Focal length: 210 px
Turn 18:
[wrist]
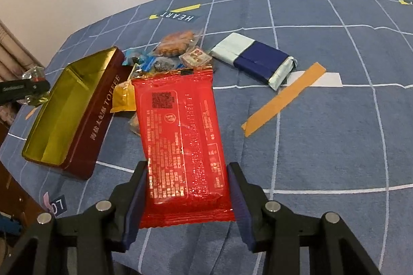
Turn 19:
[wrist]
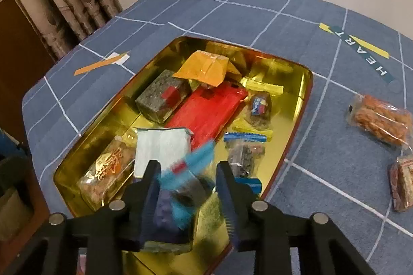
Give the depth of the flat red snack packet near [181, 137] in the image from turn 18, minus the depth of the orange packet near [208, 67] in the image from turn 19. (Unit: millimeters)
-95
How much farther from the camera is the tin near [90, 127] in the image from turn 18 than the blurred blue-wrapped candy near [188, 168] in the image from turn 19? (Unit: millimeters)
158
